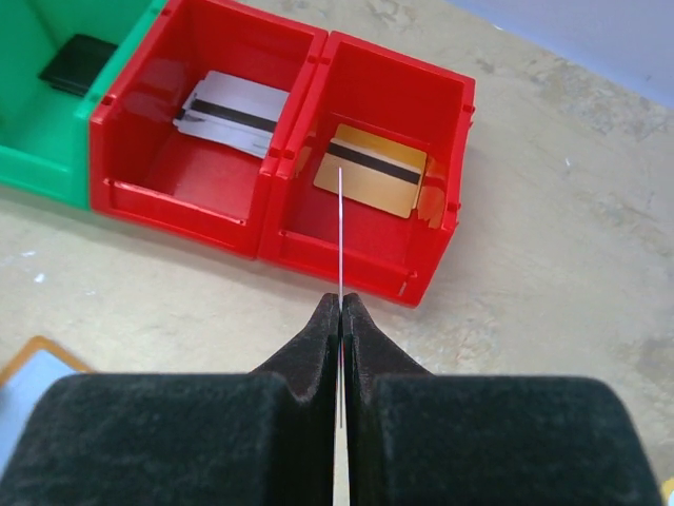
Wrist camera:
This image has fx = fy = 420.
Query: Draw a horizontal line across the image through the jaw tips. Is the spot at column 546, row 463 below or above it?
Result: below
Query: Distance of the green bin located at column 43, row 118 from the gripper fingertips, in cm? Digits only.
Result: 33.8
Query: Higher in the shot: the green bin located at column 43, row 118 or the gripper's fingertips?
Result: the green bin located at column 43, row 118
